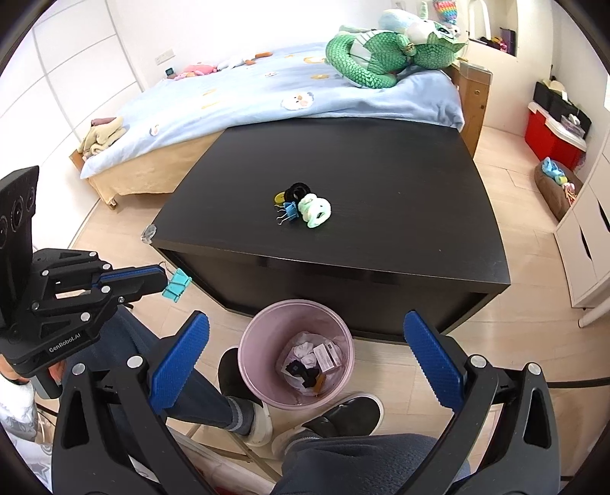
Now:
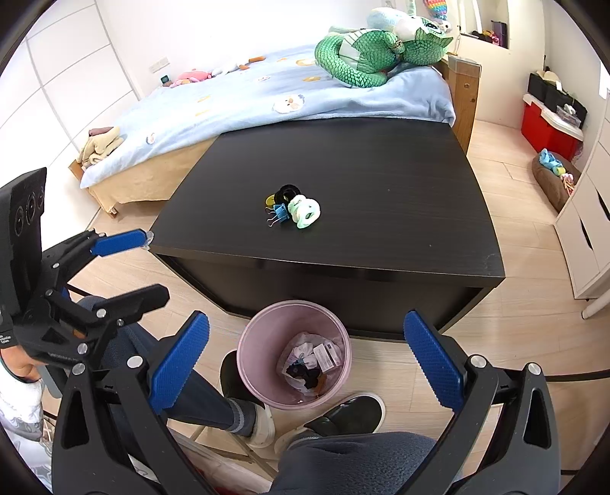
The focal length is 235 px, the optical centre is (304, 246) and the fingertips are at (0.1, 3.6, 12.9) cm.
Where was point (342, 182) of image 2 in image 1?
[352, 182]
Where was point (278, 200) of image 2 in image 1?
[288, 198]
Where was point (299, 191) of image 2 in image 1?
[309, 190]
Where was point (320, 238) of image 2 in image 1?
[330, 238]
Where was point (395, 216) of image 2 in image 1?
[404, 220]
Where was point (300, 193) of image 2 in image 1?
[311, 192]
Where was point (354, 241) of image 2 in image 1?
[364, 243]
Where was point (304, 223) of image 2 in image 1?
[315, 223]
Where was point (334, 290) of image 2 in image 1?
[338, 291]
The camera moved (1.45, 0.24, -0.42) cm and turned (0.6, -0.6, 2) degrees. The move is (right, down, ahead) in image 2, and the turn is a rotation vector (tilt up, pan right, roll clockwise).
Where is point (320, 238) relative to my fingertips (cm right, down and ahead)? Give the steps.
Same point in image 1: (330, 238)
Lens distortion: small
Corrected for the turn = (330, 238) rotated by (-0.6, 0.6, -2) degrees = (332, 240)
Shift in x = 332 - 320 = 12 px
Pixels from centre = 332 - 304 = 28 px
Depth = (focal length × move right - pixels from centre × move ahead) / shift = (235 × 1.45 - 28 × (-0.42)) / 12 = (340.75 - (-11.76)) / 12 = 352.51 / 12 = 29.4 cm
Right of the camera = (x - centre x) × depth / focal length = (320 - 304) × 29.4 / 235 = 2.0 cm
Down from the camera = (y - centre y) × depth / focal length = (238 - 246) × 29.4 / 235 = -1.0 cm
From the fingertips = (right, down, depth) - fingertips = (2.0, -1.0, 29.4) - (0.1, 3.6, 12.9) = (1.9, -4.6, 16.5) cm
Between the fingers? no
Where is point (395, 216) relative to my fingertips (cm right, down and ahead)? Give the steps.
Same point in image 1: (404, 220)
Lens distortion: too large to triangulate
Depth by eye ≈ 28.9 cm
Right of the camera ≈ 11.8 cm
Down from the camera ≈ -3.9 cm
From the fingertips = (right, down, depth) - fingertips = (11.8, -3.9, 28.9) - (0.1, 3.6, 12.9) = (11.7, -7.5, 16.0) cm
Between the fingers? no
